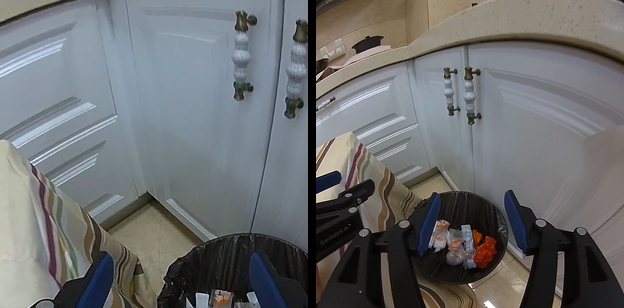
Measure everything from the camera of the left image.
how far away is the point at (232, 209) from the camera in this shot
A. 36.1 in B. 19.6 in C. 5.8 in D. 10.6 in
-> B. 19.6 in
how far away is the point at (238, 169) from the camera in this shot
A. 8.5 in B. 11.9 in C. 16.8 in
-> C. 16.8 in
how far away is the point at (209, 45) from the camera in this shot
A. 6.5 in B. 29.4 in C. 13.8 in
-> C. 13.8 in
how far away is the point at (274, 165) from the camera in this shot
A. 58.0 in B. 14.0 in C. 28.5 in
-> B. 14.0 in
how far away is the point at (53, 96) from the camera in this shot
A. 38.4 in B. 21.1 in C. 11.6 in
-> B. 21.1 in
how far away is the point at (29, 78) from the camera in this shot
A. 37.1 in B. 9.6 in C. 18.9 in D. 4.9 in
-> C. 18.9 in
